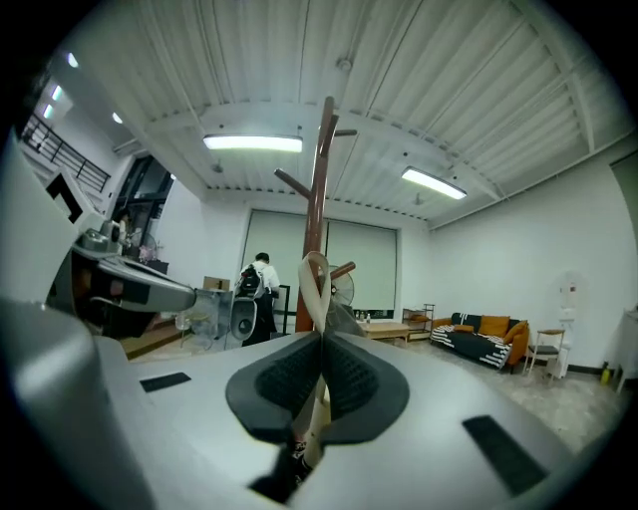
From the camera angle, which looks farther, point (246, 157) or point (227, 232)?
point (227, 232)

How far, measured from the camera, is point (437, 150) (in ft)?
6.661

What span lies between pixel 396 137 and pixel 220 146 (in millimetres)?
2966

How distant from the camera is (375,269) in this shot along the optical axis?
512.6 centimetres

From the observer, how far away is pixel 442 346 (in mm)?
3285

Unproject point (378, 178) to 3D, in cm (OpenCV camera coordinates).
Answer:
(144.5, -196.7, 336.5)

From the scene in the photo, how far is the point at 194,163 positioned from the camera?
2960mm

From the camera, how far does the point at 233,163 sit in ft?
10.349

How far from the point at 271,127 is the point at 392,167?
2611 millimetres

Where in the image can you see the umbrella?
[296, 459]

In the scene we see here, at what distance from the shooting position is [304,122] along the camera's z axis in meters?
2.041

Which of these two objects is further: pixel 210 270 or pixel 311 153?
pixel 210 270

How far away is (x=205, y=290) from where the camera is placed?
10.281 ft

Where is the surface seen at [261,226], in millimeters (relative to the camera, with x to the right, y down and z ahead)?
(-1935, -1043, 4778)

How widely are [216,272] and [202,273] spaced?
50.5 cm

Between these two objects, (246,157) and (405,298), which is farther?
(405,298)

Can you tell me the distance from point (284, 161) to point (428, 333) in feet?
22.189

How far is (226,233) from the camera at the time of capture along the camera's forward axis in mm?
4380
